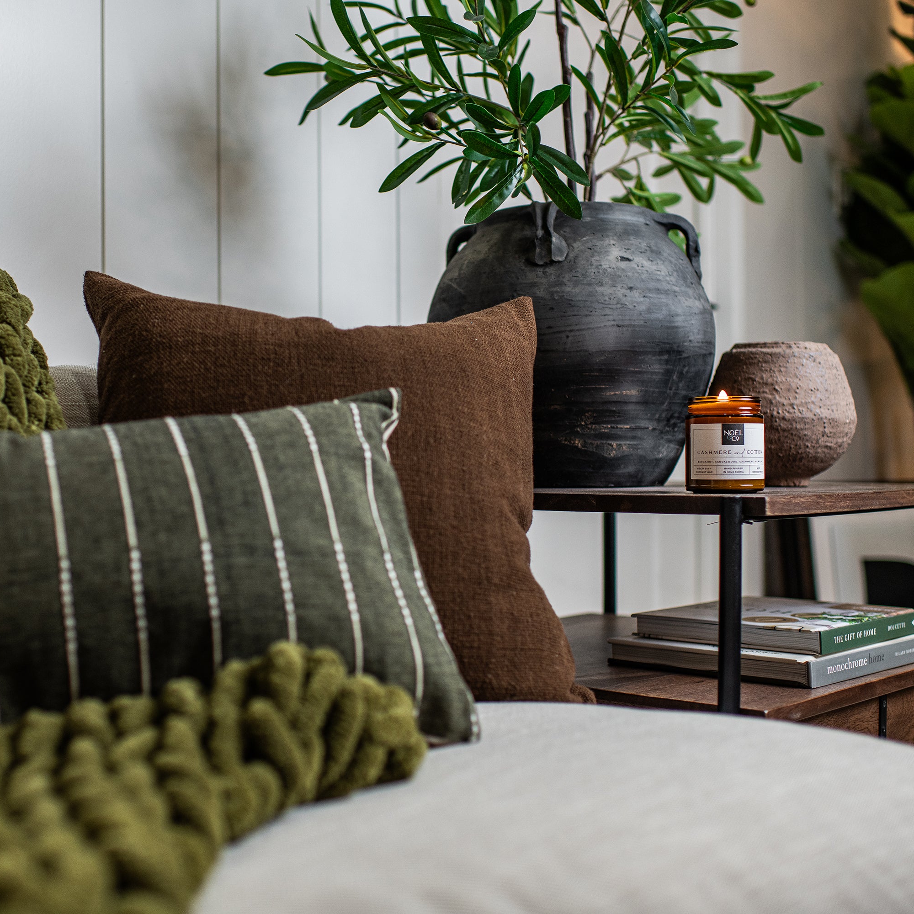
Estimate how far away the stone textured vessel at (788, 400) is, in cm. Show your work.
Edges: (708, 391), (851, 391)
Actual size ≈ 18.2 cm
Size in pixels = 851 - 708 = 143 px
Focal length ≈ 1000 px
Distance = focal length × actual size / size in pixels = 1000 × 18.2 / 143 = 127.3 cm
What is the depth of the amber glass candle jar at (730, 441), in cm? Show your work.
Edges: (724, 390), (724, 490)
Actual size ≈ 10.7 cm
Size in pixels = 490 - 390 = 100 px
Distance = focal length × actual size / size in pixels = 1000 × 10.7 / 100 = 107.0 cm
